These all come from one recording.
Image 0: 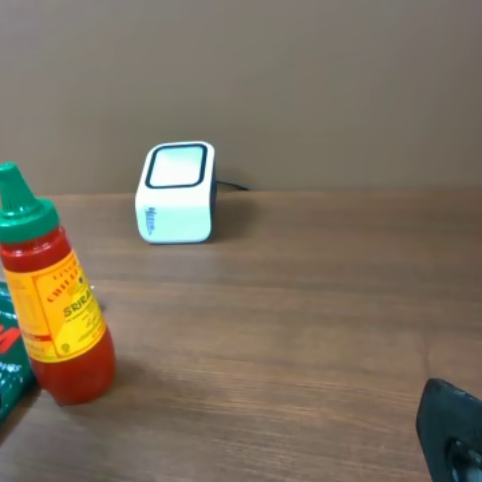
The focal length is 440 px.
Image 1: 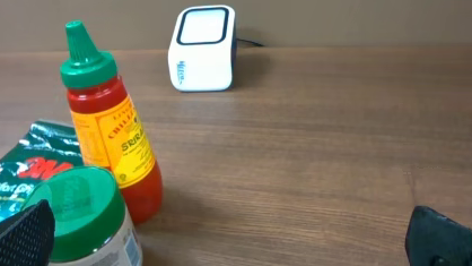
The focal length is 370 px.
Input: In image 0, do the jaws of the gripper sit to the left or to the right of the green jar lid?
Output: right
